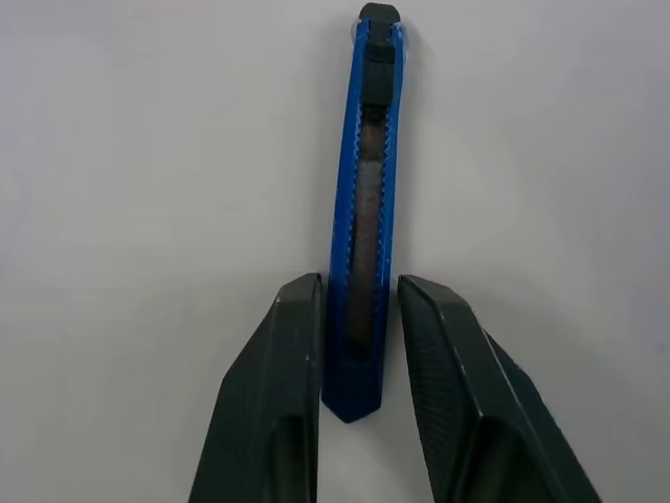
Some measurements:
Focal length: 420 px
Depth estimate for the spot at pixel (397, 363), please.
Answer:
Looks like 9.9 cm.
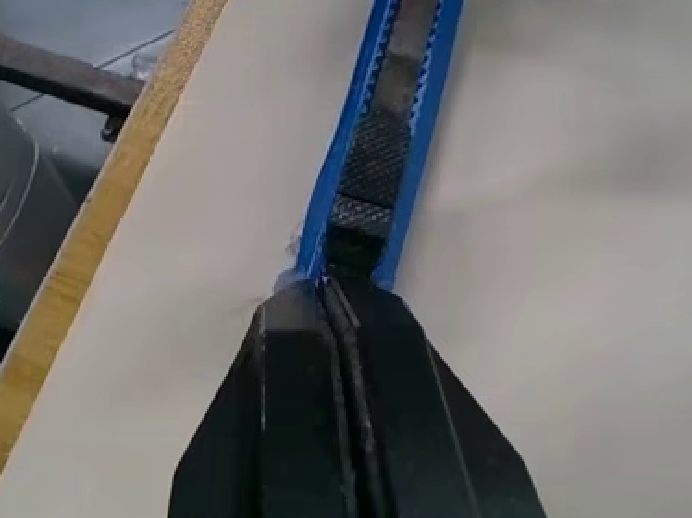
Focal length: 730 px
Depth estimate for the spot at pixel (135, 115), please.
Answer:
Looks like 12.5 cm.
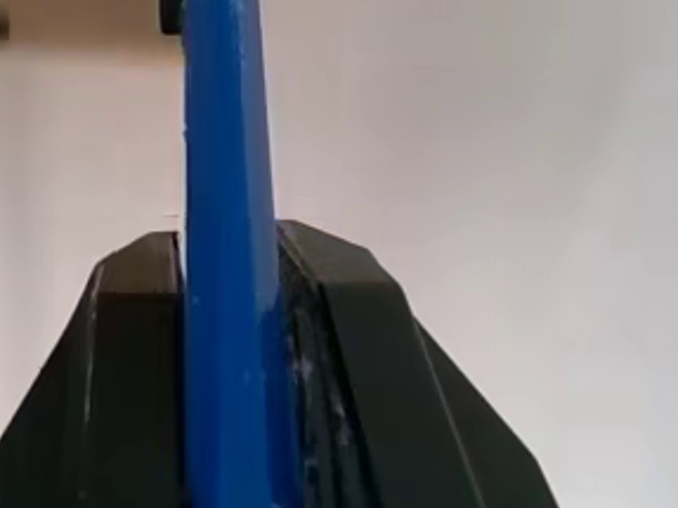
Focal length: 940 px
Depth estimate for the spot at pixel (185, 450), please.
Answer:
Looks like 6.3 cm.
